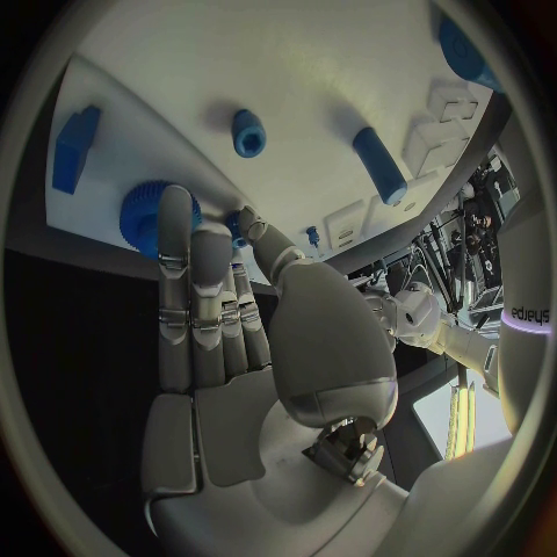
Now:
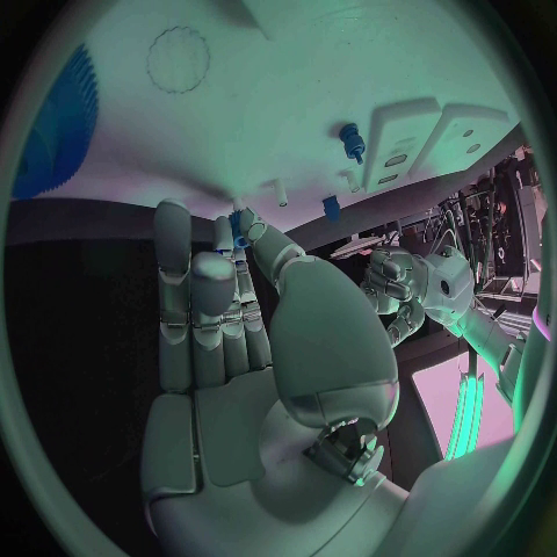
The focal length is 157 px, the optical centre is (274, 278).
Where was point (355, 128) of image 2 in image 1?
[313, 228]
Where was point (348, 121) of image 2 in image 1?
[309, 226]
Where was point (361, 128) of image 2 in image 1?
[317, 226]
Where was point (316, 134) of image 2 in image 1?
[292, 234]
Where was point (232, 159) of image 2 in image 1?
[249, 249]
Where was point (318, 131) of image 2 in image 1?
[293, 233]
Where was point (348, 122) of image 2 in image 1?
[309, 226]
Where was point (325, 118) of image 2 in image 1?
[296, 228]
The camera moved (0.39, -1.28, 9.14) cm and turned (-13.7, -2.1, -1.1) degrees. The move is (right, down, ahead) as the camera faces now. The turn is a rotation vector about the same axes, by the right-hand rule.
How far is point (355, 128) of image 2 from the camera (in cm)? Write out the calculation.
Same point in image 1: (313, 228)
Lens distortion: too large to triangulate
Depth by eye ≈ 7.6 cm
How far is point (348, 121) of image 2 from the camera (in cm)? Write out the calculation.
Same point in image 1: (309, 226)
Lens distortion: too large to triangulate
Depth by eye ≈ 7.2 cm
